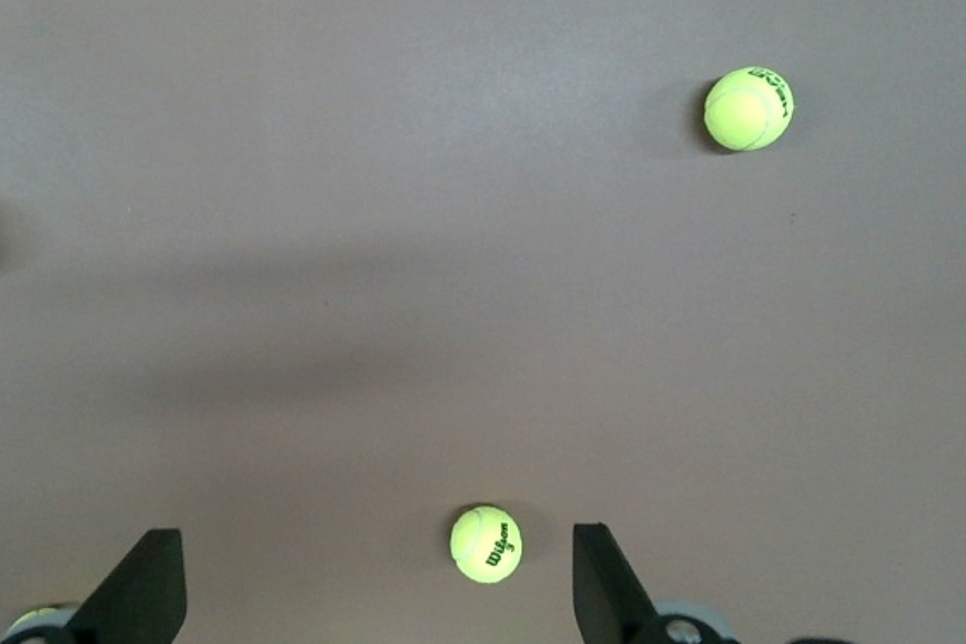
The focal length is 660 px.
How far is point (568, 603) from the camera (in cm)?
67.4
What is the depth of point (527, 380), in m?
0.628
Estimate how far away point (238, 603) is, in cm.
68.1
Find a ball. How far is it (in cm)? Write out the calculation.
Pixel: (751, 103)
Opposite edges: (749, 67), (749, 149)
Apparent span = 149 - 67 = 82 px
Actual span ≈ 6.5 cm
Depth = focal length * actual span / apparent span = 660 * 6.5 / 82 = 52.3 cm
